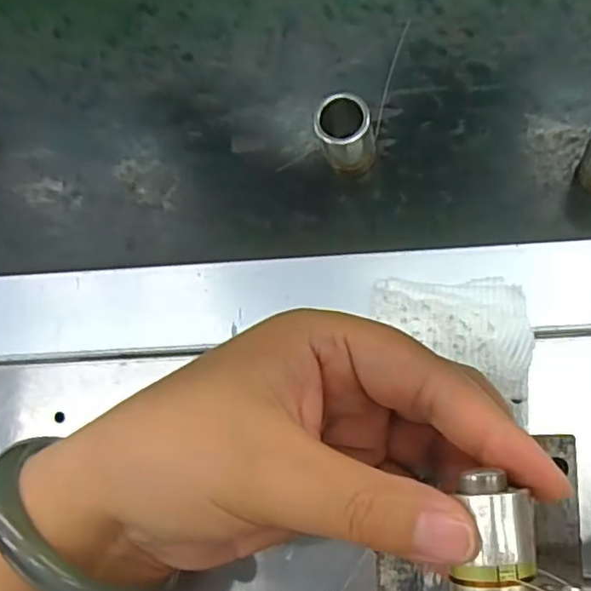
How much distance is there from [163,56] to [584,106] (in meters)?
0.194

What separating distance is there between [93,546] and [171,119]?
196 millimetres

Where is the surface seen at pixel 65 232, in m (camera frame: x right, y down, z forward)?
(-0.099, -0.025, 0.298)

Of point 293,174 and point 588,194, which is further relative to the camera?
point 293,174

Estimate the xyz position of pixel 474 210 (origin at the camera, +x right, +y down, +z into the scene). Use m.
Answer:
(0.080, -0.036, 0.260)

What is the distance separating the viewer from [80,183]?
30.3 cm

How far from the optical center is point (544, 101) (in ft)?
0.872

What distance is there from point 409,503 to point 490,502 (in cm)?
2.2

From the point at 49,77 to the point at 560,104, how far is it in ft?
0.772

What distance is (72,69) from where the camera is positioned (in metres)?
0.317

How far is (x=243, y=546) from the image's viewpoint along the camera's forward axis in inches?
7.62

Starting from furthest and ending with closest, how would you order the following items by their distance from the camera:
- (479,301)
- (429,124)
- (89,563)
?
1. (429,124)
2. (479,301)
3. (89,563)

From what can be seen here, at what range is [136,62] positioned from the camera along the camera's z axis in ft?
1.025

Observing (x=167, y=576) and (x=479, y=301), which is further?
(x=479, y=301)

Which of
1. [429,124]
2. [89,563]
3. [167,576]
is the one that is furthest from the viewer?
[429,124]

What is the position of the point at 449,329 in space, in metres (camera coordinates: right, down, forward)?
(0.064, 0.014, 0.239)

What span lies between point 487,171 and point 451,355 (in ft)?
0.288

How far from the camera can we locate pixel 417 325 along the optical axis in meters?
0.243

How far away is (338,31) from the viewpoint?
29.6cm

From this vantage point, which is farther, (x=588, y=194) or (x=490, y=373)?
(x=588, y=194)

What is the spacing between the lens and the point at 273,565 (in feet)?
0.784

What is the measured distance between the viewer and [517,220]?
10.07 inches

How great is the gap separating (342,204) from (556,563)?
174 mm
